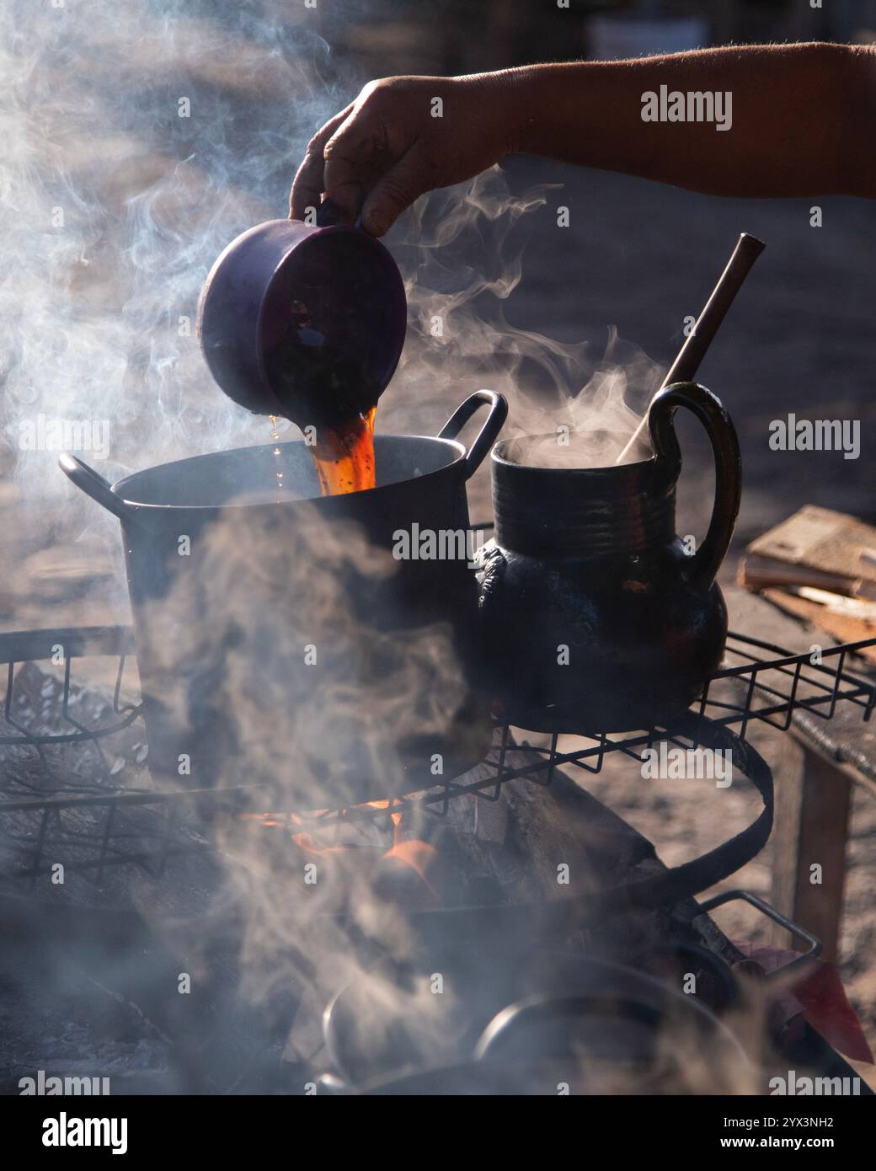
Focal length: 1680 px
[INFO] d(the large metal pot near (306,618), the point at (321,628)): 0.01 m
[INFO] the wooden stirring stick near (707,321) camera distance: 1.16 m
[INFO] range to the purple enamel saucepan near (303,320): 1.16 m
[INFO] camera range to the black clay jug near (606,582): 1.12 m
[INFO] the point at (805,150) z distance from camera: 1.30 m
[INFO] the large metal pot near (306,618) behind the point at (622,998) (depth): 0.21 m
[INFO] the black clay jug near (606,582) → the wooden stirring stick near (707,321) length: 0.20 m
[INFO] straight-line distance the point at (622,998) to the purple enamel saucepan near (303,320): 0.53 m
